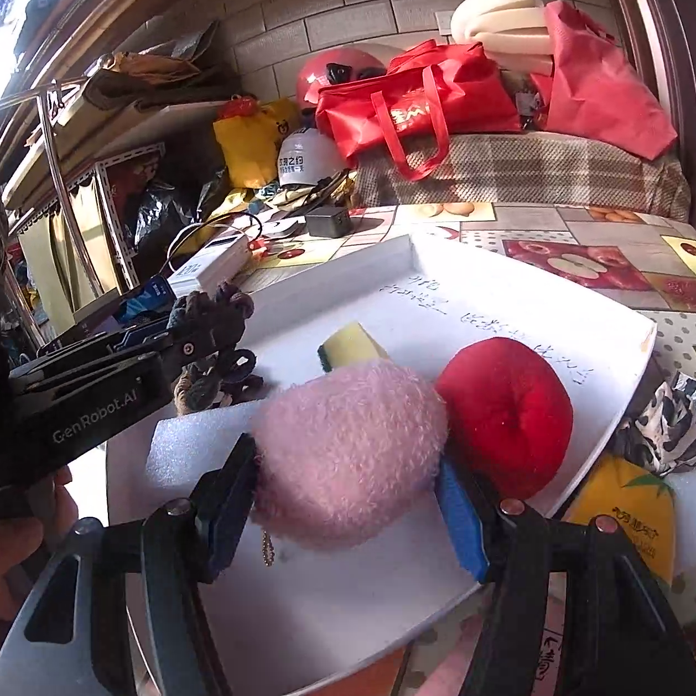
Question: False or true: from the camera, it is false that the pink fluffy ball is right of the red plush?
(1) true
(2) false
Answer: (1)

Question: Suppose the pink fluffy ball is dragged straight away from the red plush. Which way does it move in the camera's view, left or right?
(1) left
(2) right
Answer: (1)

